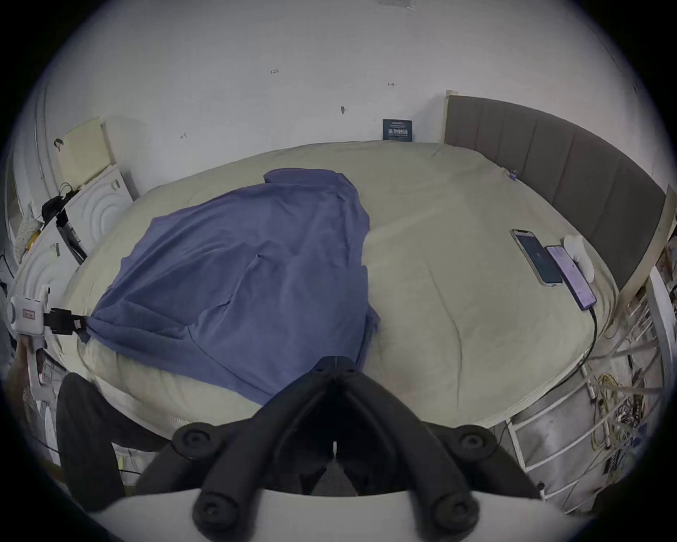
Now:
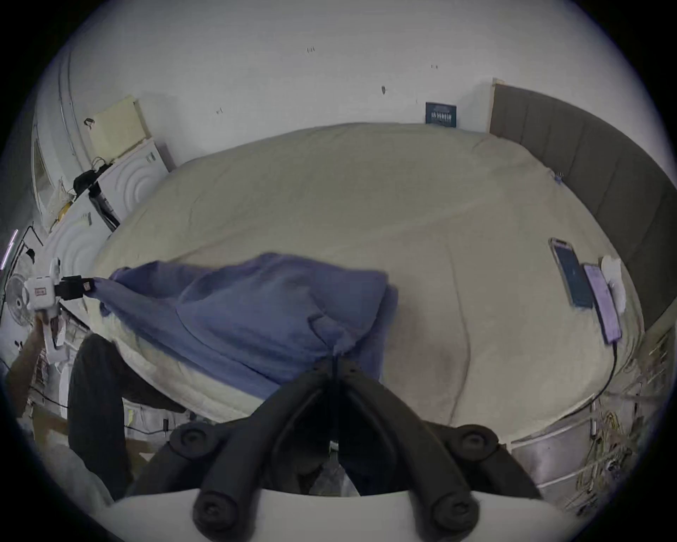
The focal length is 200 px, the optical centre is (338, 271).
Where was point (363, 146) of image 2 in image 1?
[327, 165]
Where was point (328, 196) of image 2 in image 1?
[301, 214]
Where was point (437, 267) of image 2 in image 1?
[414, 269]
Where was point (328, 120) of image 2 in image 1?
[289, 142]
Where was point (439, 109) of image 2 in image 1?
[396, 125]
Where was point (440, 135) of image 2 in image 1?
[398, 149]
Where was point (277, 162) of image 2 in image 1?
[244, 185]
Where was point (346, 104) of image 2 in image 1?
[307, 126]
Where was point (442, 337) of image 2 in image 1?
[431, 330]
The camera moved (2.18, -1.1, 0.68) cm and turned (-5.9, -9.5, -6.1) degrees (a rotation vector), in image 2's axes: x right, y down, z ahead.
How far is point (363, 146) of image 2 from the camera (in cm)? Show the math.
Match in image 1: (327, 165)
Lens distortion: too large to triangulate
Depth ≈ 53.4 cm
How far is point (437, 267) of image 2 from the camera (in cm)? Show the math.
Match in image 1: (414, 269)
Lens distortion: too large to triangulate
Depth ≈ 23.6 cm
